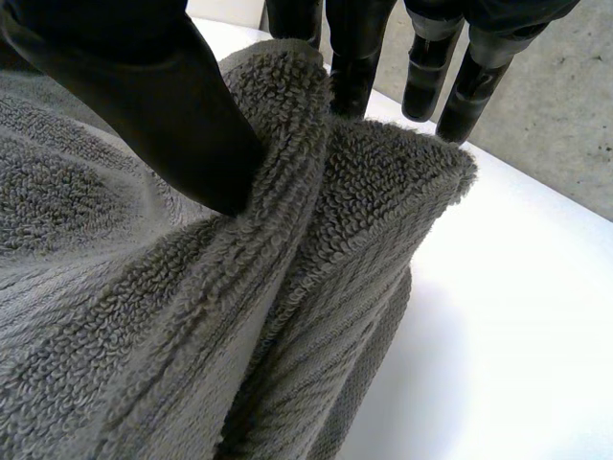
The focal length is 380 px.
Which is further off, pixel (564, 107) or pixel (595, 411)?
pixel (564, 107)

Which has the larger depth value, pixel (403, 399) or pixel (570, 295)?
pixel (570, 295)

How far from the camera would you say pixel (395, 392) is (centimeters)?
23.8

Looking at this photo, what's the depth of pixel (482, 149) (centimeters)?
61.1

